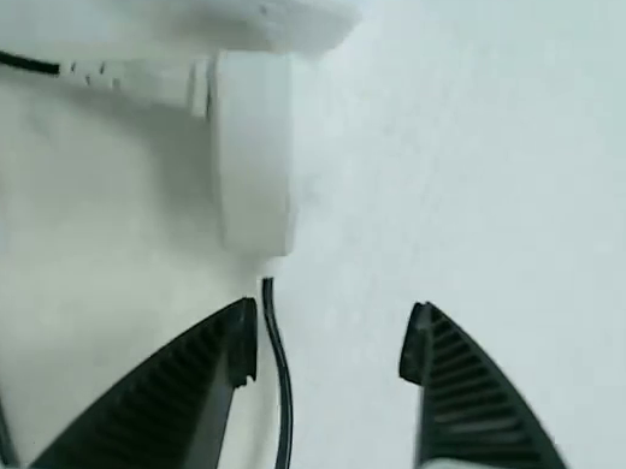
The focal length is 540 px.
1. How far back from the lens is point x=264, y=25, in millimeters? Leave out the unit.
150
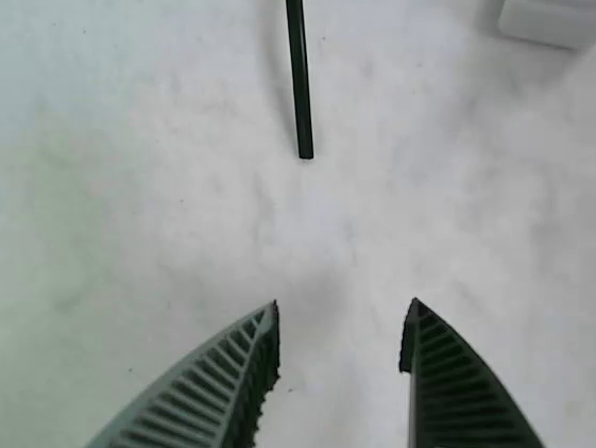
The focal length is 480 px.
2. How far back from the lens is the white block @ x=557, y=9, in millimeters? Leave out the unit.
132
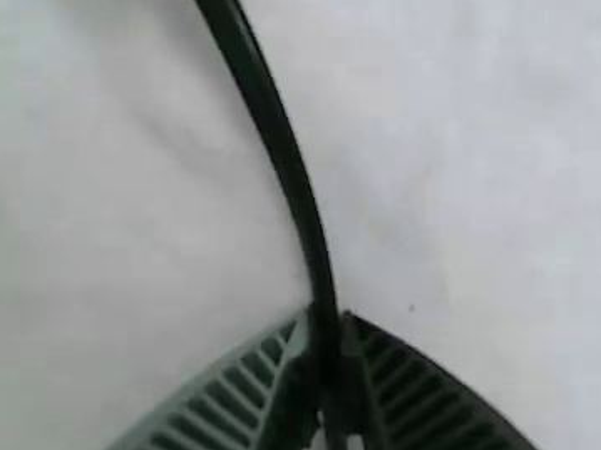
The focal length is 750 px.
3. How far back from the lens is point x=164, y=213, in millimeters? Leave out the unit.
118
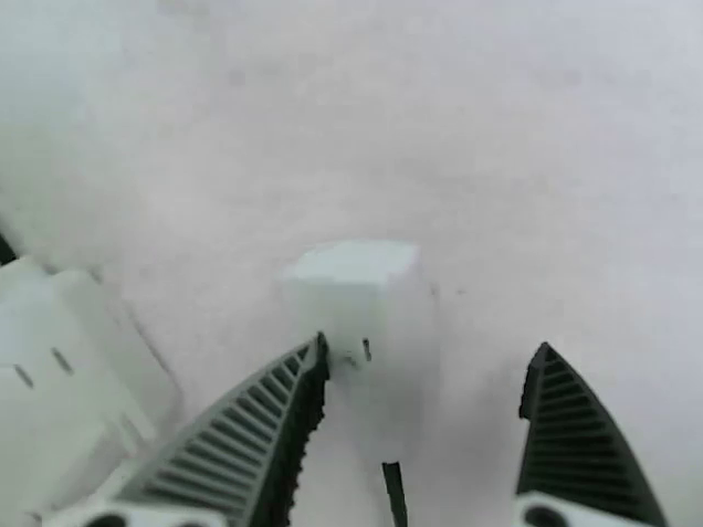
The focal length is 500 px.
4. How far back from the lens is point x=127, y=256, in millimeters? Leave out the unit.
129
